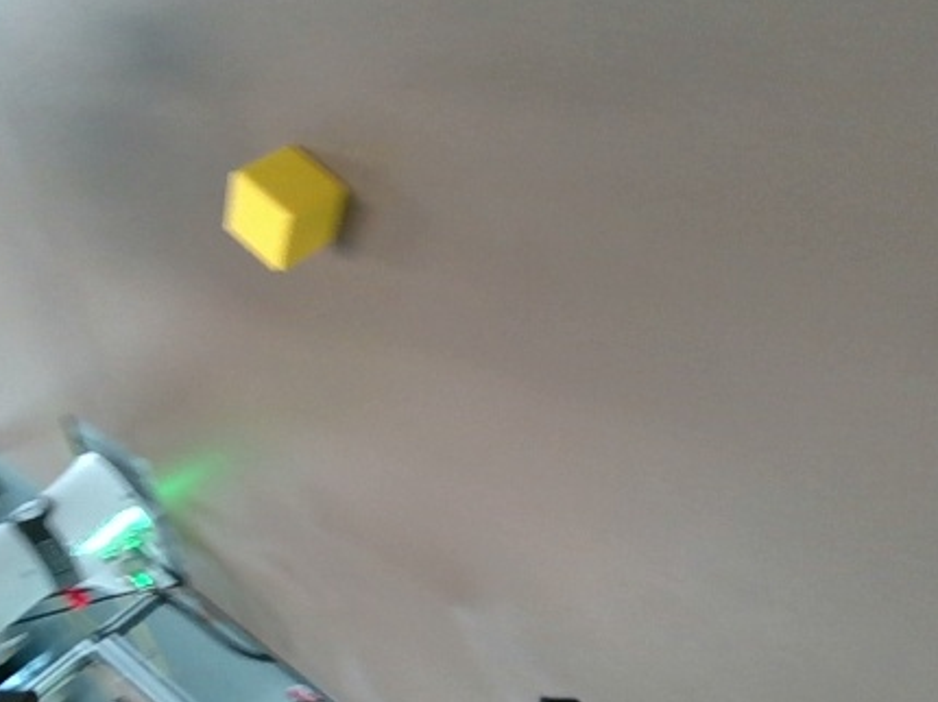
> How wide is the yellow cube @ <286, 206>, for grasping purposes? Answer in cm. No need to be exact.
about 7 centimetres
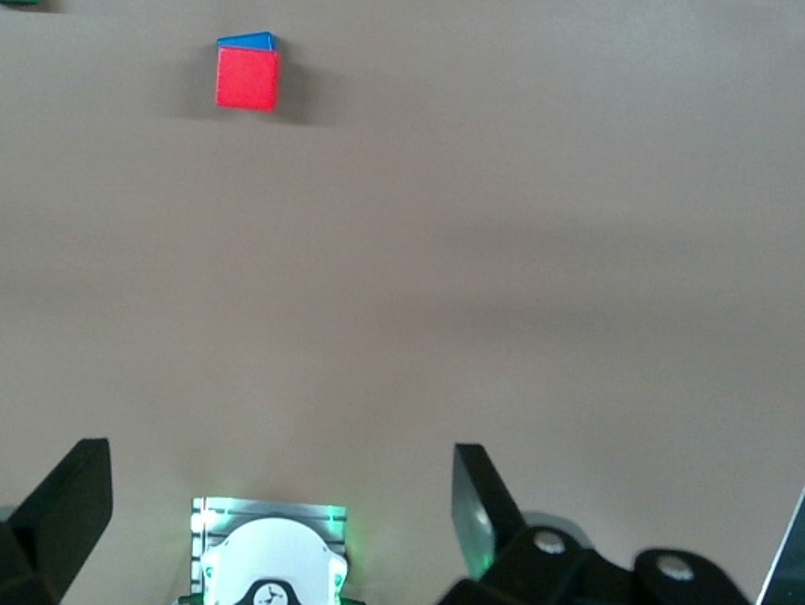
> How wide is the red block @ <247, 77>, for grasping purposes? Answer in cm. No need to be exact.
about 5 centimetres
